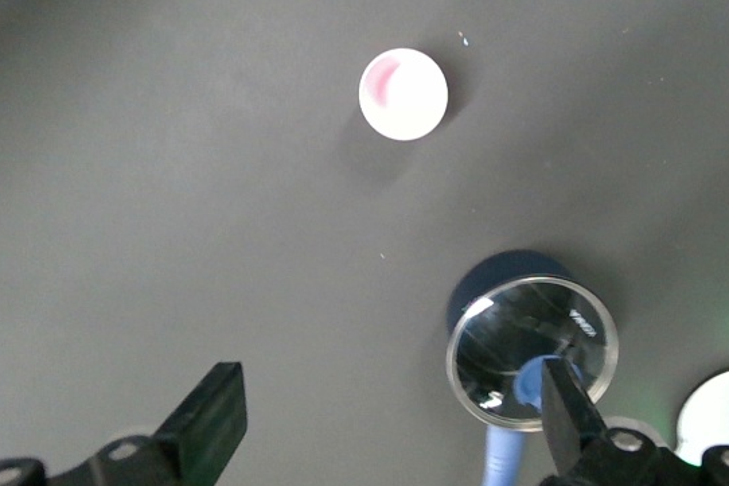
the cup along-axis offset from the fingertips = 0.341 metres
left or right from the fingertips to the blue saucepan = right
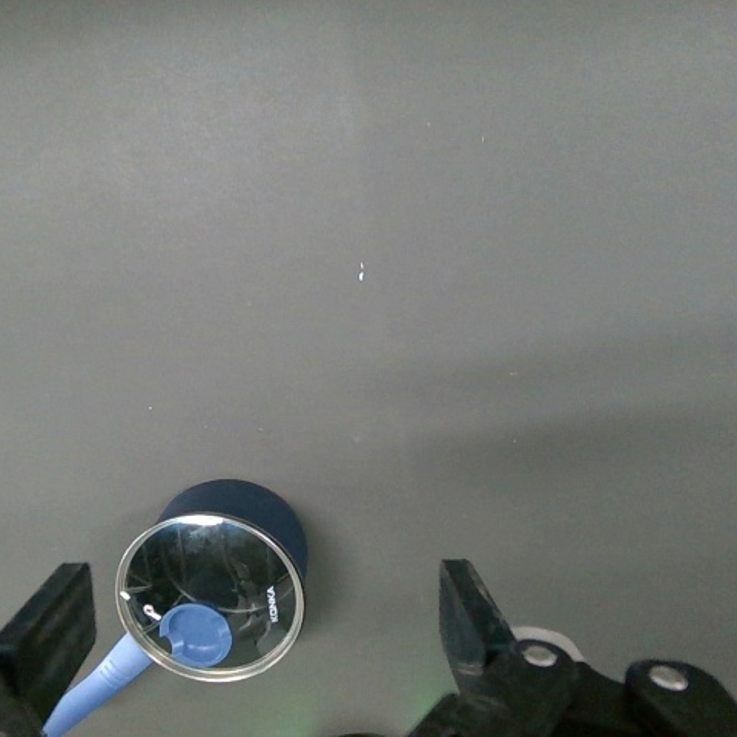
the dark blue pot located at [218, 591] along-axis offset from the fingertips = 0.352 metres
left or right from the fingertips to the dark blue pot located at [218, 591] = left
